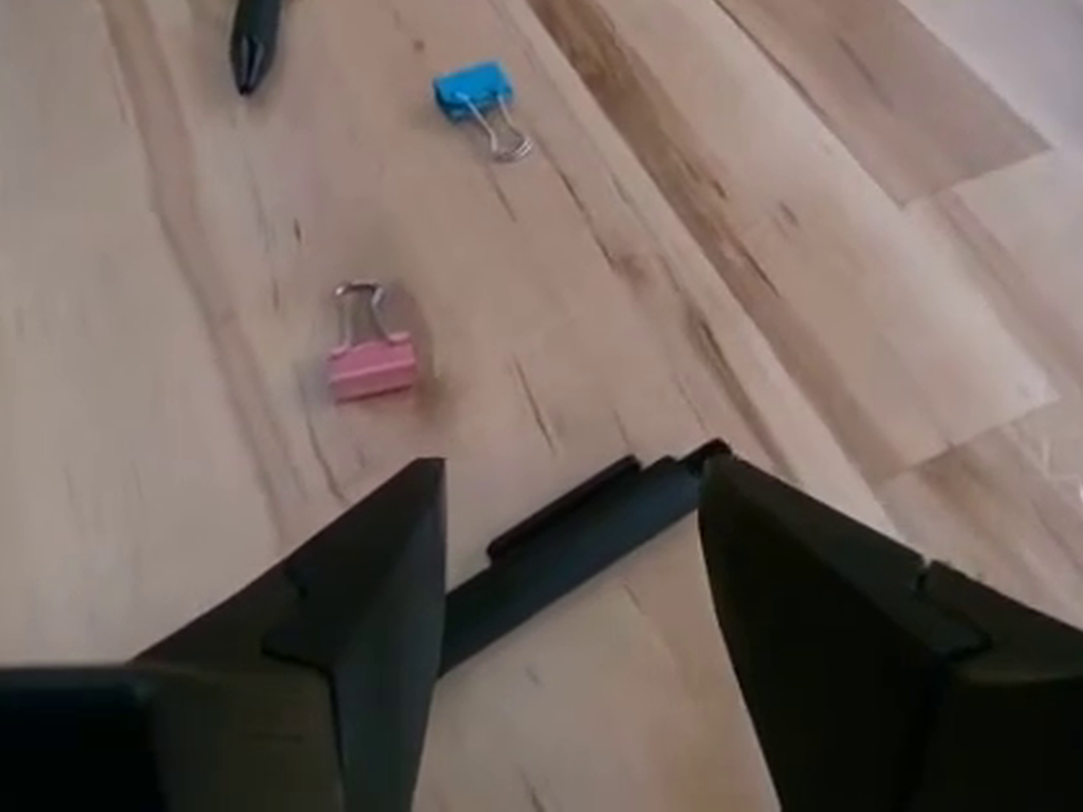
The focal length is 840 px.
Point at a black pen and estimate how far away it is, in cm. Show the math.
Pixel: (569, 536)
Edges: (548, 505), (593, 574)
Span in the image = sqrt((593 - 548)^2 + (574 - 505)^2) = 82 px
Physical span: about 1.3 cm
Depth = focal length * physical span / span in the image = 840 * 1.3 / 82 = 13.3 cm
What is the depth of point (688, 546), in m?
0.136
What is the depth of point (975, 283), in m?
0.165
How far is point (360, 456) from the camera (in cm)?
14.4
